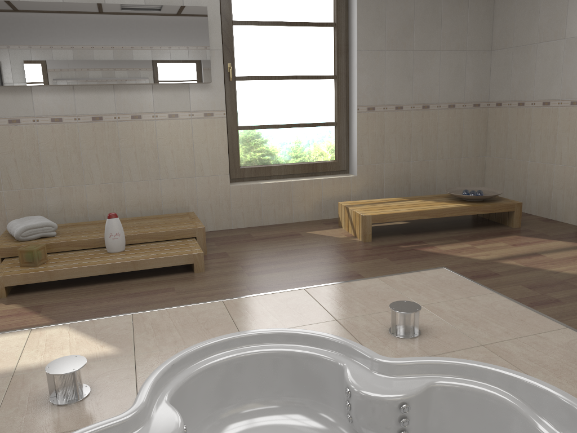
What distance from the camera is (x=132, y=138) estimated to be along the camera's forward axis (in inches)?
164

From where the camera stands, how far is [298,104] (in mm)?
4763

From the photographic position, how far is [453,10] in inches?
192

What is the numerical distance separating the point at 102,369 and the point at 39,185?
2.39 meters

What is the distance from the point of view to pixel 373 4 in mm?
4605

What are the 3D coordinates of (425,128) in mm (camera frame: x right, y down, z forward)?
(1381, -887, 5028)

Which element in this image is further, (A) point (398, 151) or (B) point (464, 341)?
(A) point (398, 151)

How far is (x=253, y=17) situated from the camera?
4.47 meters

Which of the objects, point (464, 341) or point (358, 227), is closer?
point (464, 341)

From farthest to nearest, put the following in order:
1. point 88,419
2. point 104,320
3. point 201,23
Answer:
point 201,23 → point 104,320 → point 88,419

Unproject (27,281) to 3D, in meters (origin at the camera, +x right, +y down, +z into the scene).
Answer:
(-1.60, 0.40, 3.06)

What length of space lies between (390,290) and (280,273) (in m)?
0.75

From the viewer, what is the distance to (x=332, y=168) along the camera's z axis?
4970 millimetres

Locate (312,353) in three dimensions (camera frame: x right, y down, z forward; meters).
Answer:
(0.11, 0.64, 2.35)

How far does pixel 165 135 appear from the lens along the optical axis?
425cm

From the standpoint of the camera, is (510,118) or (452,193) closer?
(452,193)

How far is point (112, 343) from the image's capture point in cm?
240

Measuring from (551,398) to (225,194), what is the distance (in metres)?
3.20

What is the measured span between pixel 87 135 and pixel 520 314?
3400mm

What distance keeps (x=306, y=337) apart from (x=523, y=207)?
3.39 meters

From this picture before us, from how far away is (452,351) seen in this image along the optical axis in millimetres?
2218

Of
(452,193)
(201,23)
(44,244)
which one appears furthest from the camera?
(452,193)

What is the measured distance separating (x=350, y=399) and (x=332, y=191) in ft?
9.63
